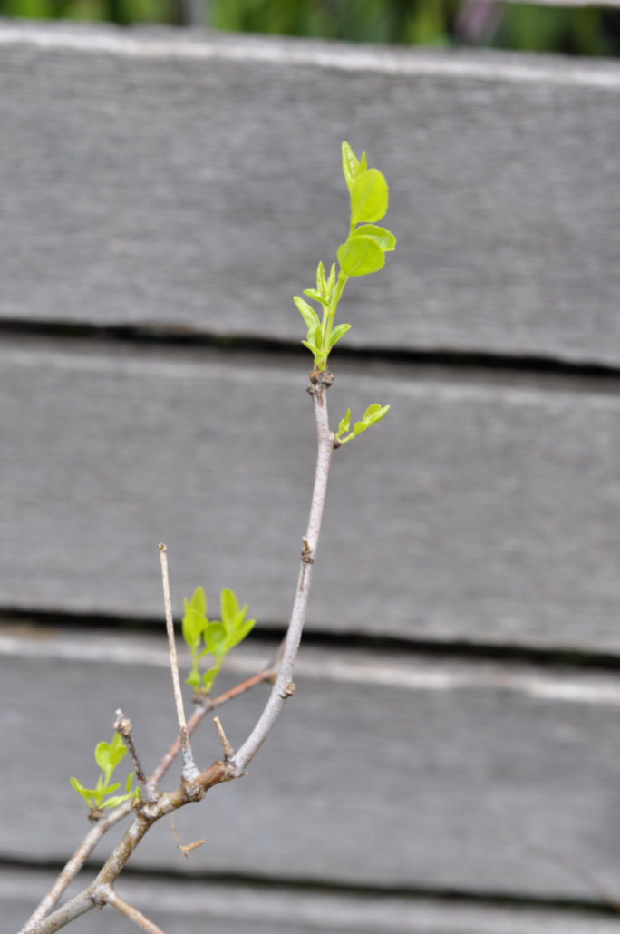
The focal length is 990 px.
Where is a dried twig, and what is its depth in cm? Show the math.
Position in the image: (176, 678)
Opposite edges: (160, 546), (188, 781)
Span in the image = sqrt((188 - 160)**2 + (781 - 546)**2) = 237 px
True span ~ 7.1 cm
Depth = focal length * true span / span in the image = 990 * 7.1 / 237 = 29.7 cm
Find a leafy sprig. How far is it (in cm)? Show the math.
Position in the image: (349, 255)
Opposite edges: (315, 367), (375, 169)
Span in the image = sqrt((375 - 315)**2 + (367 - 169)**2) = 207 px
True span ~ 5.8 cm
Depth = focal length * true span / span in the image = 990 * 5.8 / 207 = 27.7 cm
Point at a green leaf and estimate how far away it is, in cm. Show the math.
Position in the image: (369, 197)
Opposite edges: (361, 222), (374, 169)
Span in the image = sqrt((374 - 361)**2 + (222 - 169)**2) = 55 px
True span ~ 1.5 cm
Depth = focal length * true span / span in the image = 990 * 1.5 / 55 = 27.0 cm
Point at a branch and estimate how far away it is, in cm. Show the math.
Position in the image: (304, 574)
Opposite edges: (242, 773), (332, 375)
Span in the image = sqrt((332 - 242)**2 + (773 - 375)**2) = 408 px
True span ~ 11.7 cm
Depth = focal length * true span / span in the image = 990 * 11.7 / 408 = 28.4 cm
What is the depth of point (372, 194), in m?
0.272
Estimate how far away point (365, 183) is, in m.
0.270
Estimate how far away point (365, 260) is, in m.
0.278
